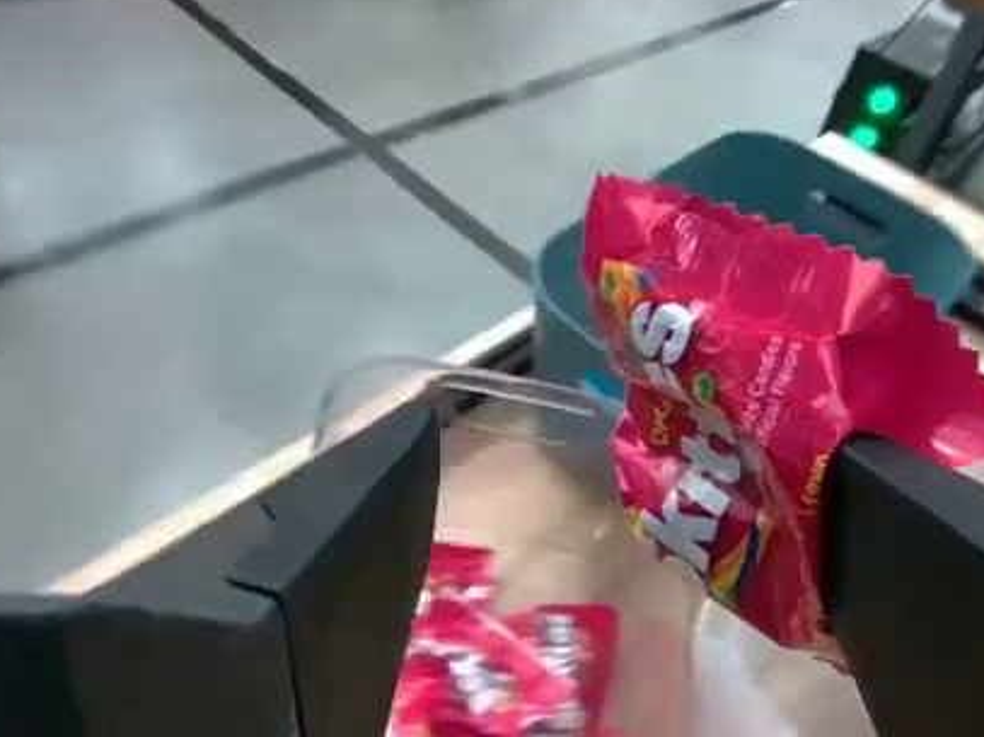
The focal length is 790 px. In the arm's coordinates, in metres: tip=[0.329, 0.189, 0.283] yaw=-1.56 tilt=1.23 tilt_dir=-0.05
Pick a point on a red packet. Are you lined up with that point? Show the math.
Red packet: pixel (755, 428)
Going straight down, the gripper lands at: (623, 444)
Offset right in the image ~ 0.012 m
Offset up in the image ~ -0.011 m (measured parallel to the ground, though from here the point appears above the landing spot)
Image right, in the arm's axes = (cos(yaw), sin(yaw)) = (cos(-1.56), sin(-1.56)) = (0.011, -1.000)
Image up, in the arm's axes = (-sin(yaw), cos(yaw)) = (1.000, 0.011)
Move = offset right * image right + offset up * image up = 0.012 * (0.011, -1.000) + (-0.011) * (1.000, 0.011) = (-0.011, -0.012) m
Target = tip + move = (0.329, 0.189) + (-0.011, -0.012) = (0.318, 0.177) m
Distance to move = sqrt((-0.011)**2 + (-0.012)**2) = 0.016 m
Lined up (within 0.02 m)? 0.016 < 0.02, so yes
